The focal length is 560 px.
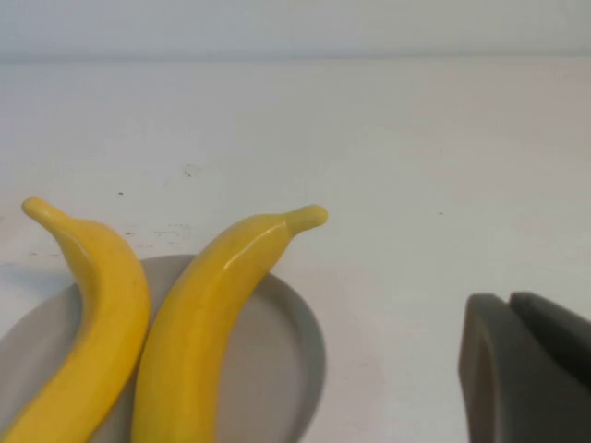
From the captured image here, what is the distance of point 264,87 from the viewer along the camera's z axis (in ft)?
2.279

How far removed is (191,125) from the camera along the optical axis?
0.614 m

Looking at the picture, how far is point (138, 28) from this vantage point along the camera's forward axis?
0.752 meters

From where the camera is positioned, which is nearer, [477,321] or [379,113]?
[477,321]

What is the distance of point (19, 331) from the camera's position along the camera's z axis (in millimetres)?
346

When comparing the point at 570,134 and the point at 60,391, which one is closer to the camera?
the point at 60,391

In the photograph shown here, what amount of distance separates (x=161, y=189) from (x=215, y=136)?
112mm

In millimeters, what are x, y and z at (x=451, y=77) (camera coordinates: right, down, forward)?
(197, -195, 705)

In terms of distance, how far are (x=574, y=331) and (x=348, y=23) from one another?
691 millimetres

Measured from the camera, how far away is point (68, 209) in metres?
0.485

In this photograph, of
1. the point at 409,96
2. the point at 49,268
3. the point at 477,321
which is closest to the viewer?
the point at 477,321

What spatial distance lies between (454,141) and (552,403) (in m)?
0.530

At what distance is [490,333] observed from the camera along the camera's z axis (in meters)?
0.098

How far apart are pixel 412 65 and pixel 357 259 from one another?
0.411 m

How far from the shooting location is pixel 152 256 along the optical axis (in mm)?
427

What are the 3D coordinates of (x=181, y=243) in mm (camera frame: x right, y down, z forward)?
(-89, 8, 442)

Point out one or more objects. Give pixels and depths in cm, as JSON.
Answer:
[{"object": "grey-blue plate", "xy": [287, 361], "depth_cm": 34.3}]

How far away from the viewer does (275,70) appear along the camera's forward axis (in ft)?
2.424
